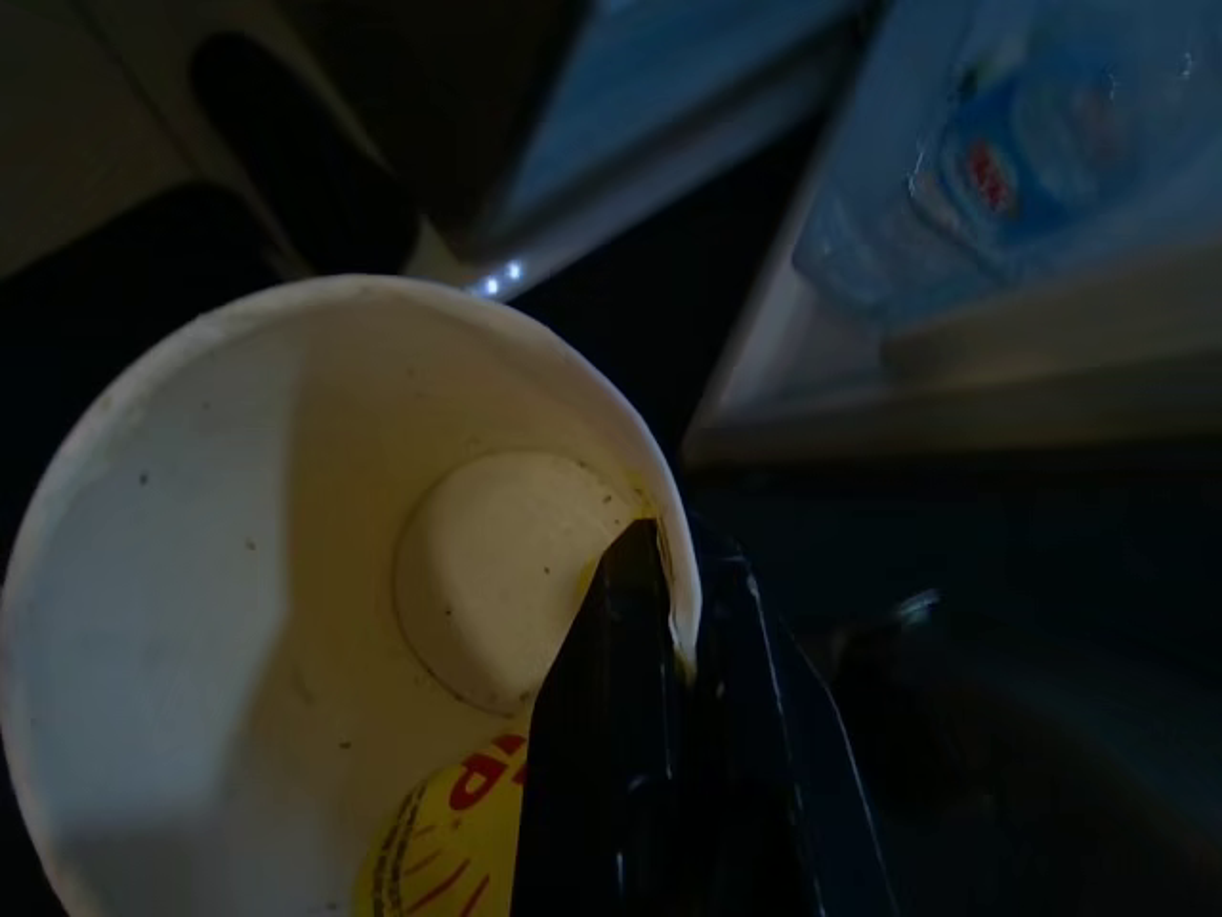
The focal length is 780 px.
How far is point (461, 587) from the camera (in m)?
0.147
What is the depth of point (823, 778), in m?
0.065
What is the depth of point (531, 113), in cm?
38.8
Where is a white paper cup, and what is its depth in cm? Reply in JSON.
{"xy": [222, 711], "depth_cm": 11.1}
